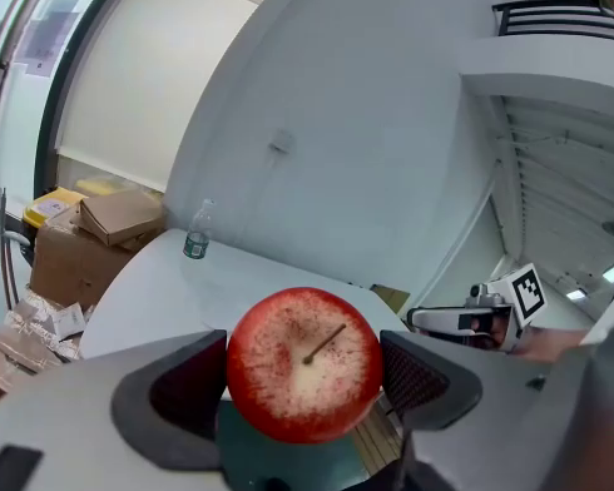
How far away from the viewer does the point at column 414, row 396 sit in inches? ~2.1 inches.
How far away from the viewer does the point at column 265, row 211 sit in inches? ~32.1 inches.
How far away from the viewer does the point at column 421, row 105 sit in inches? ~32.8 inches.
How far away from the viewer does the point at column 217, row 351 sit in inches? ~2.7 inches.
How far away from the viewer does the point at column 270, row 261 sit in inches? ~32.1 inches.
How far away from the viewer does the point at column 360, row 278 sit in inches? ~49.7 inches.
